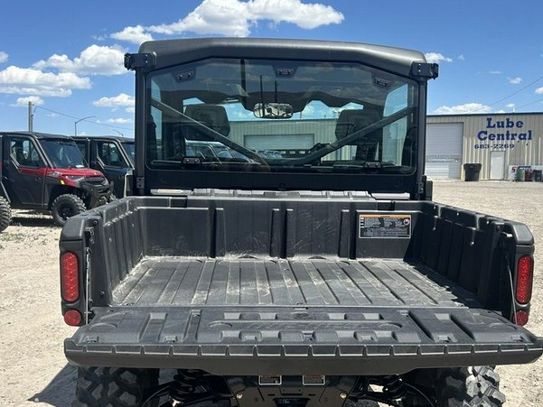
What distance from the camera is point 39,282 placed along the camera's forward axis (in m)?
8.45

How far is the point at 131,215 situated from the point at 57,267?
6.14 meters

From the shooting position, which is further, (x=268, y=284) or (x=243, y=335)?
(x=268, y=284)

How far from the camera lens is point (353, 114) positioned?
184 inches

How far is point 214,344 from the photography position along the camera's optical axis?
7.75 feet

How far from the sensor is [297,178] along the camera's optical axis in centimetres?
467

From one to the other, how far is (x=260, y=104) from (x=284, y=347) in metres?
2.61

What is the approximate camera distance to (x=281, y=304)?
3122 millimetres

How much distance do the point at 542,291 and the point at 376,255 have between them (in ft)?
16.2

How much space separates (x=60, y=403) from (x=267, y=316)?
8.08 feet

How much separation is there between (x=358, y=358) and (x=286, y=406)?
0.58 metres

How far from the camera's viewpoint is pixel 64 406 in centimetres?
440

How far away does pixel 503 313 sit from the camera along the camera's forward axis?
116 inches

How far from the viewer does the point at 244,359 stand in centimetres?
233

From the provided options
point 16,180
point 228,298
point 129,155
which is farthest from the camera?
point 129,155

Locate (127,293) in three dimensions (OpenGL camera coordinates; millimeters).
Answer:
(-777, -490, -3294)

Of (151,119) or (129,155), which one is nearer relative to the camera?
(151,119)

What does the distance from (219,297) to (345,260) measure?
4.43ft

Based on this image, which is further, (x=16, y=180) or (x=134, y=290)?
(x=16, y=180)

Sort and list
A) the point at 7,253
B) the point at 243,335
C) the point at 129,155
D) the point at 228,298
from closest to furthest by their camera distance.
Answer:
the point at 243,335 → the point at 228,298 → the point at 7,253 → the point at 129,155

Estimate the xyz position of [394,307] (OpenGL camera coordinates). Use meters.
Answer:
(0.61, -0.52, -3.02)

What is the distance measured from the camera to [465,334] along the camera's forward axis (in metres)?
2.52

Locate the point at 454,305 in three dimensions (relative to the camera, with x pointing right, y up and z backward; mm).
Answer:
(944, -527, -3110)
